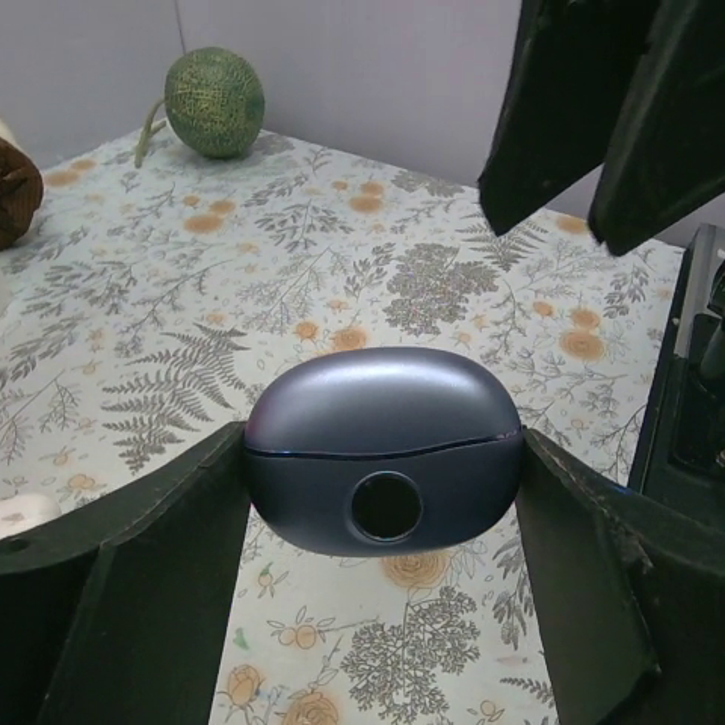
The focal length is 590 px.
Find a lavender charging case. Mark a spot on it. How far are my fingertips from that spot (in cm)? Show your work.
Where the fingertips would meet: at (384, 439), depth ≈ 14.9 cm
Lavender charging case: at (387, 449), depth ≈ 12.3 cm
Ahead = object depth - fingertip depth = 12.3 - 14.9 = -2.6 cm
Right of the fingertips ≈ 0.1 cm
Down from the fingertips ≈ -0.1 cm
Total distance = √(ahead² + right² + down²) = √((-2.6)² + 0.1² + (-0.1)²) = 2.6 cm
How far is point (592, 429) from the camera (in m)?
0.448
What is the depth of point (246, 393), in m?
0.451
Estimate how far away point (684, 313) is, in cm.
56.4
